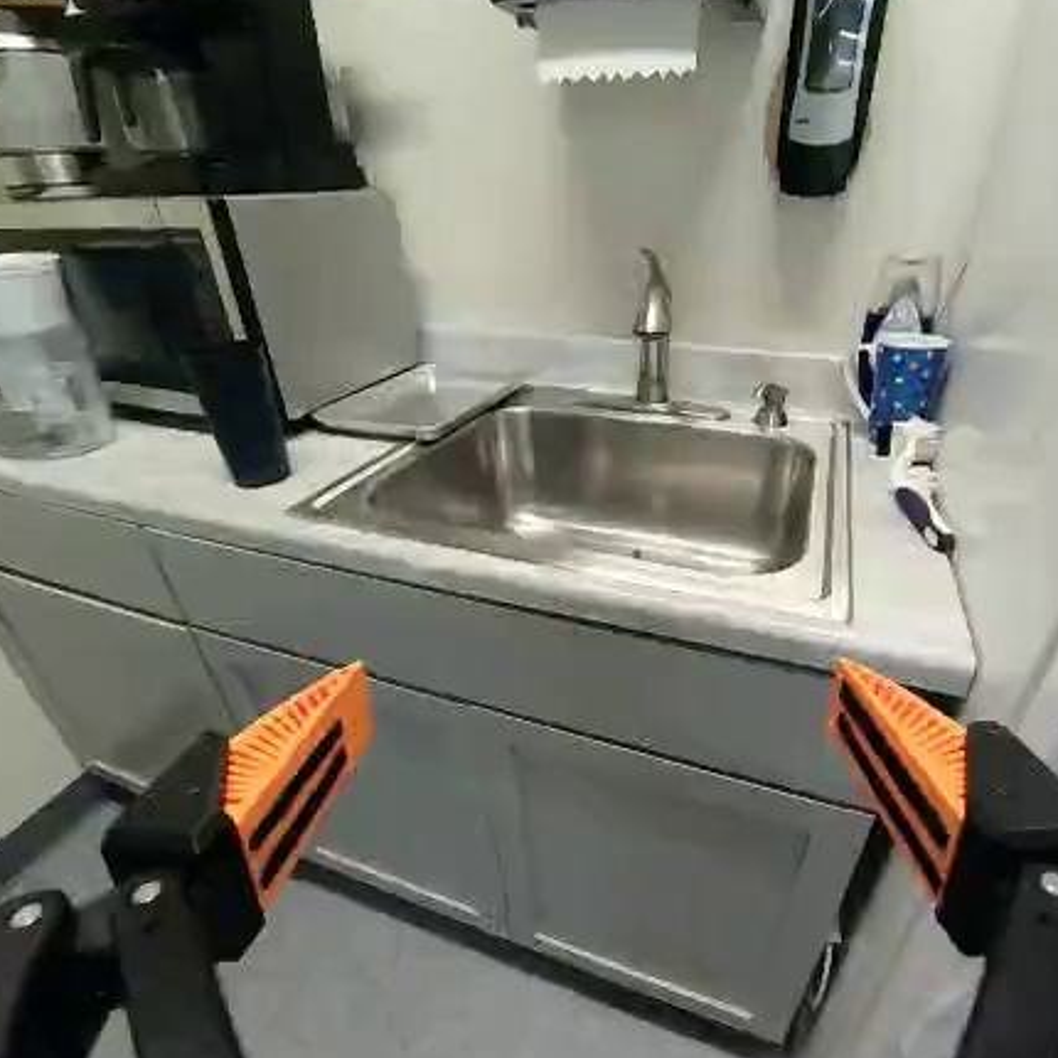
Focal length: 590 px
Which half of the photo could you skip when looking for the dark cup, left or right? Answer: right
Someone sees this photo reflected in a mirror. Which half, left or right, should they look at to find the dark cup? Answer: right
